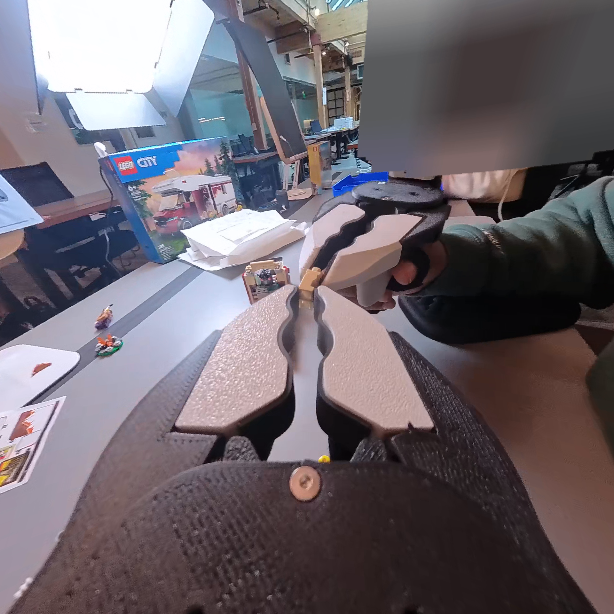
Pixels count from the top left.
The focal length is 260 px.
Question: How far back is the spot at pixel <118, 264> relative to the spot at pixel <31, 557>, as seen by the camera?
Answer: 75.9 inches

Question: Tell me the distance between the camera and the spot at pixel <71, 151>.
Answer: 149.8 inches

Question: Estimate, in the real 3D scene, the distance from the spot at pixel <31, 557> to the spot at pixel <118, 264>.
Answer: 94.9 inches

Question: What's the camera's distance to the spot at pixel <192, 436>?
Answer: 2.4 inches

Question: How far back from the lens is the spot at pixel <38, 264>?
Answer: 57.1 inches

Question: The spot at pixel <597, 213> or the spot at pixel <566, 456>: which one is nearer the camera?
Answer: the spot at pixel <566, 456>

Question: Between the spot at pixel <71, 151> and the spot at pixel <597, 213>, what's the distance?
Answer: 221.5 inches

